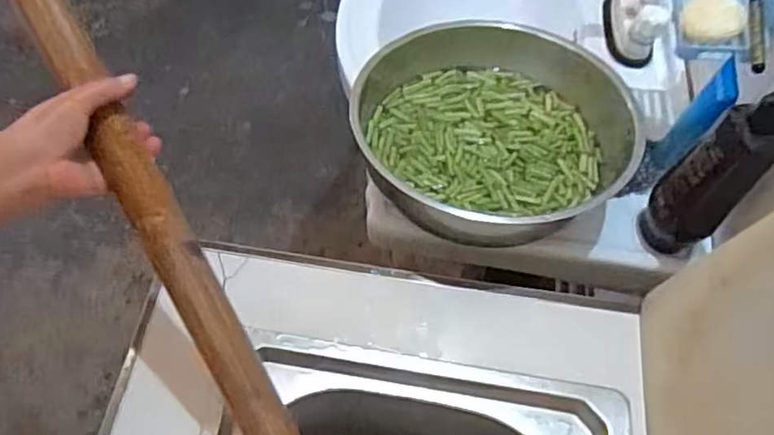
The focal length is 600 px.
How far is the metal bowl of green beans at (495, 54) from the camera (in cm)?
69.4
